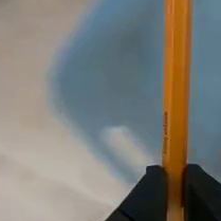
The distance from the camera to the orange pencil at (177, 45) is 8cm.
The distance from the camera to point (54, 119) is 28cm.
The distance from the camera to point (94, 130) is 26cm.
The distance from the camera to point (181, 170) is 9cm.
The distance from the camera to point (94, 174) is 28cm.
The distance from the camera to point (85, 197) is 29cm.
